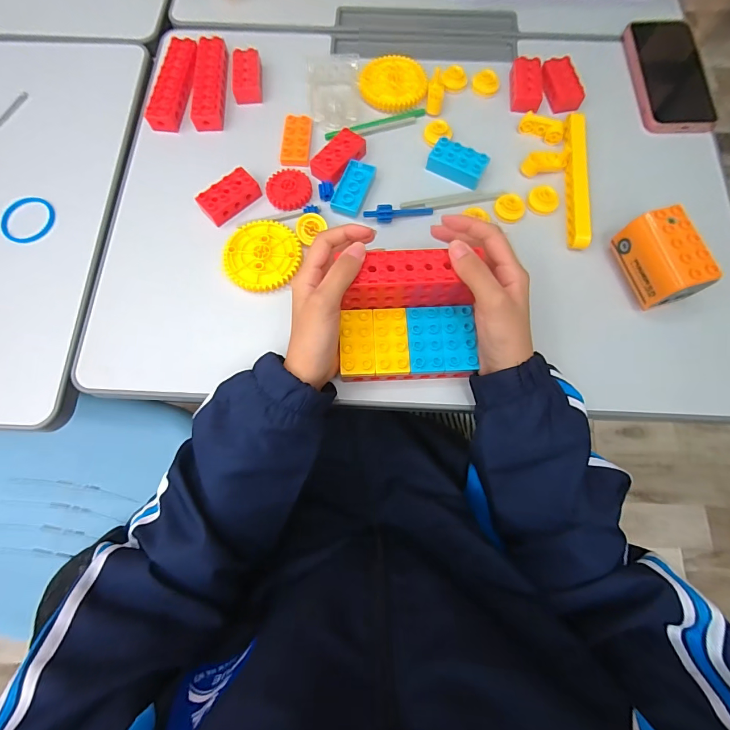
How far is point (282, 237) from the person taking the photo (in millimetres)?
389

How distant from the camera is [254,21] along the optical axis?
19.81 inches

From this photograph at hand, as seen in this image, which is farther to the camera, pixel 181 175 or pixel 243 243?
pixel 181 175

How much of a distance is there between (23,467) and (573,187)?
0.894 m

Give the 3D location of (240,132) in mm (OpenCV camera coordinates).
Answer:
(-156, -291, 461)

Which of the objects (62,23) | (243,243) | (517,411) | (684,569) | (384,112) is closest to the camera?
(517,411)

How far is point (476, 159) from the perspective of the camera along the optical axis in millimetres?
403

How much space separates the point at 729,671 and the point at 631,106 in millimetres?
568

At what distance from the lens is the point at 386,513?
0.421 metres

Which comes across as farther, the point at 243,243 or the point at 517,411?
the point at 243,243

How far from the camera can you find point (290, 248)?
1.265 ft

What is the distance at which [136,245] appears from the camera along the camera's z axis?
1.367 feet

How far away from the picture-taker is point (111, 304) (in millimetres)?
395

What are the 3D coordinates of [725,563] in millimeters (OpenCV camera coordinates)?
(863, 476, 880)

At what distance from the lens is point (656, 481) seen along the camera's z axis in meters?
0.928

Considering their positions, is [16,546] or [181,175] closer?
[181,175]

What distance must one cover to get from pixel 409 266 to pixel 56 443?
696mm

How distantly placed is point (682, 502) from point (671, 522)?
57 millimetres

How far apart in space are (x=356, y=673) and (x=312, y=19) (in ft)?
2.461

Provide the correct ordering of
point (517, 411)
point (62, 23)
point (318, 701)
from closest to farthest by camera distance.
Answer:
point (318, 701) < point (517, 411) < point (62, 23)

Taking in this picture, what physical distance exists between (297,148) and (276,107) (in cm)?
8.8

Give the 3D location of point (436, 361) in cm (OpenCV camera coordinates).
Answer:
(6.4, -0.3, 33.0)

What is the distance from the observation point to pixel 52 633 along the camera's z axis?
0.244m
